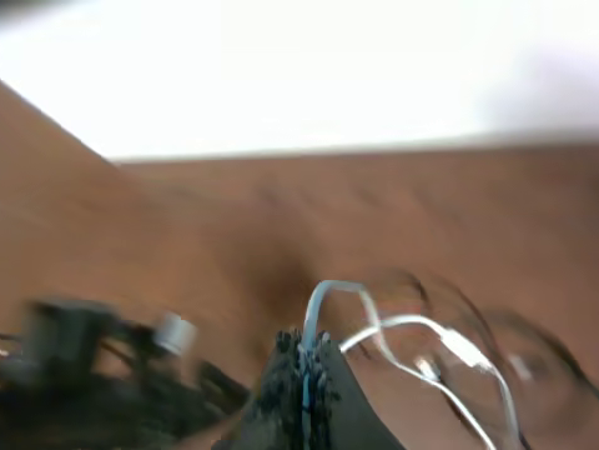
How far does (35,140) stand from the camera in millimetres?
868

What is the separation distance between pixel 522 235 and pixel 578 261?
0.074m

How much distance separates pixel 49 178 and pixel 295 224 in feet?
1.933

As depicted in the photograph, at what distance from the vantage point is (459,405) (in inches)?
19.88

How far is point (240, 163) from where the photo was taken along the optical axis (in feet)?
2.828

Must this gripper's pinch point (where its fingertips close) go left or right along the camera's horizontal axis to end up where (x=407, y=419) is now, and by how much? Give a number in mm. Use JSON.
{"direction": "right", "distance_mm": 140}

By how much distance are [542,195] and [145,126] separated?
747mm

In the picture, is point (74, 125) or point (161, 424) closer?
point (161, 424)

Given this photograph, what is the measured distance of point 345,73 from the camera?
593 mm

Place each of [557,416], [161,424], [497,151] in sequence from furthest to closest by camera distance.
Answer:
[497,151] > [557,416] > [161,424]

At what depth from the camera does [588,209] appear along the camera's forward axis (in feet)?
1.818

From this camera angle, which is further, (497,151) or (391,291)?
(497,151)

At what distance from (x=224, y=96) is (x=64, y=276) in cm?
56.4

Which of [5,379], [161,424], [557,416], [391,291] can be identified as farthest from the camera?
[391,291]

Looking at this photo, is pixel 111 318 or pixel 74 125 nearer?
pixel 111 318

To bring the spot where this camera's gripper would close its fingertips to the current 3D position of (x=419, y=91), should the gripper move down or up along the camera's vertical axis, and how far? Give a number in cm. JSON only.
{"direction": "up", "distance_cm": 22.9}

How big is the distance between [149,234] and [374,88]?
0.557 metres

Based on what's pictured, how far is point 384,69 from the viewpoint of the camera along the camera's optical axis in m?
0.569

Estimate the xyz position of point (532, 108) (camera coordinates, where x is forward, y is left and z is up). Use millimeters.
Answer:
(570, -329, 165)

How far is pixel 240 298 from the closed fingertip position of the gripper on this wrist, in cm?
62.4

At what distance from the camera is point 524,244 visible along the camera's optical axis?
1.853 feet

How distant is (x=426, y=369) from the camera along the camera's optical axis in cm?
53.9

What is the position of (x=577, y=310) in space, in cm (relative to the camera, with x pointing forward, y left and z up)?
(50.3, -34.6, -10.7)

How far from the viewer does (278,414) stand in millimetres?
60

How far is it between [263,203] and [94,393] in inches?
19.24

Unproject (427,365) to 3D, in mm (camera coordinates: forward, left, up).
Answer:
(541, -171, -187)

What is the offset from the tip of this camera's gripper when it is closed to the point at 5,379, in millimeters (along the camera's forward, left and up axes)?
(222, 232, -88)
